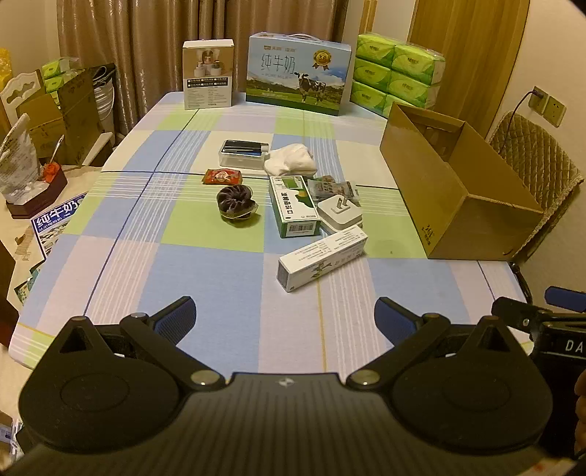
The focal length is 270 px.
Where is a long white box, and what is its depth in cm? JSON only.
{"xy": [314, 260], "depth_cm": 31.4}
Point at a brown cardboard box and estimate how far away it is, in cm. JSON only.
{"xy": [471, 207], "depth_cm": 30.5}
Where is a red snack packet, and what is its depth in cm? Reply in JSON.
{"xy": [220, 175], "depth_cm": 45.4}
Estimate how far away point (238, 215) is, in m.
0.375
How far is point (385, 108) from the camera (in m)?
0.737
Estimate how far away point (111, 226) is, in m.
0.362
